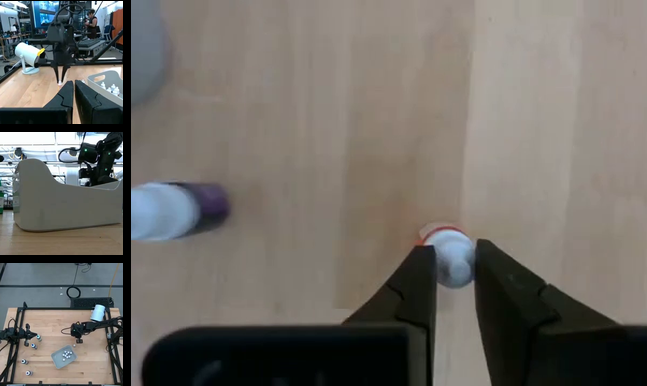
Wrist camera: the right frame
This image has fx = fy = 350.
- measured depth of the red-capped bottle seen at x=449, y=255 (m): 0.10
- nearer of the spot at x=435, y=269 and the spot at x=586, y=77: spot at x=435, y=269
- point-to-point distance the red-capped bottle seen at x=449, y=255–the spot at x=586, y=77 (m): 0.11
